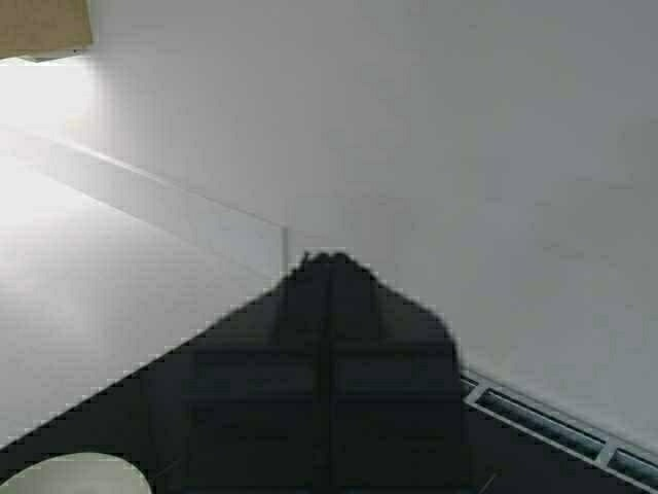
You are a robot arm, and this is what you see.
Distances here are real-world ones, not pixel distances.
The straight-line distance between point [558, 353] and point [594, 58] is 13.5 inches.
In camera coordinates, point [577, 237] has a depth of 28.4 inches.
Of the two, point [423, 173] and point [594, 58], the farther is point [423, 173].
Of point [482, 333] and point [525, 130], the camera is farther from point [482, 333].
From the camera's viewpoint, the farther of point [219, 275] and point [558, 353] is point [219, 275].
In the real scene, point [525, 130] and point [577, 237] are separated by 5.1 inches, point to point.
